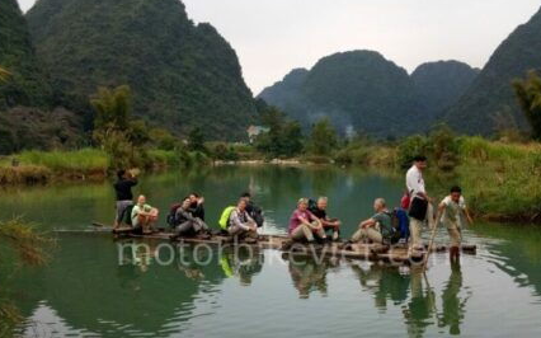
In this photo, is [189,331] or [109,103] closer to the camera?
[189,331]

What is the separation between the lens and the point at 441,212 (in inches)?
409

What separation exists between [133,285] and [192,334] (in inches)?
111

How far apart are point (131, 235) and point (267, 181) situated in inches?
1037

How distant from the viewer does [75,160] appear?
36.3 metres

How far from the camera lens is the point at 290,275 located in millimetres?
10080

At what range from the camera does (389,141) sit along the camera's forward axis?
7729 centimetres

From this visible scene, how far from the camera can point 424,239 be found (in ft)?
43.0

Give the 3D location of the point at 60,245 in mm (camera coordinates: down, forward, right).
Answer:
(1605, 13028, -4364)

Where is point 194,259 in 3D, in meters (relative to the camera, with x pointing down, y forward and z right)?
(1.68, 11.49, -1.39)

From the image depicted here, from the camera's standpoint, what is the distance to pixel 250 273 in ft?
33.7

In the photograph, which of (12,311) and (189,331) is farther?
(189,331)

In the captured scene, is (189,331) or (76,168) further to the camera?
(76,168)

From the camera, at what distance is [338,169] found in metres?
57.5

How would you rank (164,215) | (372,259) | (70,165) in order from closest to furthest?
(372,259) < (164,215) < (70,165)

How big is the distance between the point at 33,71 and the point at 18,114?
699 inches

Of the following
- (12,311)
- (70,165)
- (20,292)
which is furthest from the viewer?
(70,165)

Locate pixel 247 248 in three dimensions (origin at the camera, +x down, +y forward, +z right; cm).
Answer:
(160, 1244, -47)

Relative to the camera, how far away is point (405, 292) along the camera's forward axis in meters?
8.76

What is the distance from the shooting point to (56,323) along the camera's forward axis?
7.39 metres

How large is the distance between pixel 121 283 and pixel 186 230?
3.75m

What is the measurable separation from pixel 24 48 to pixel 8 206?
59455 mm

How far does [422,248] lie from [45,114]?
178 ft
